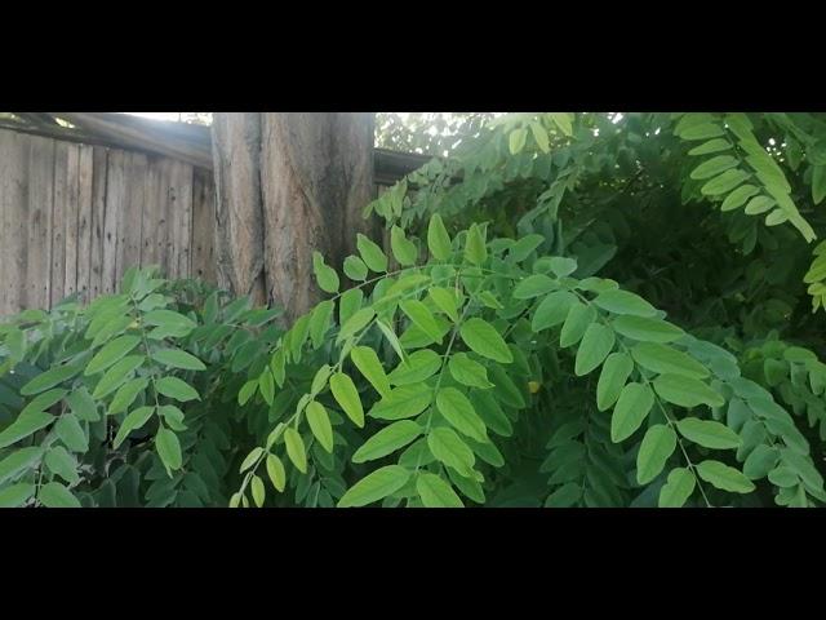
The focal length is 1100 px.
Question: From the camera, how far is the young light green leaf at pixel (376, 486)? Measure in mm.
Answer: In camera coordinates, the young light green leaf at pixel (376, 486) has a depth of 617 millimeters.

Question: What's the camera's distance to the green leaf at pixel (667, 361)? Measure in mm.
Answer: The depth of the green leaf at pixel (667, 361) is 627 millimeters.

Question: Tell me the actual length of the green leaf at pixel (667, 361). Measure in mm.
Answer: Judging from the image, the green leaf at pixel (667, 361) is about 45 millimeters long.

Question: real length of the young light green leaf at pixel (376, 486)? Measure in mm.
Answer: Tip to tip, the young light green leaf at pixel (376, 486) measures about 44 millimeters.

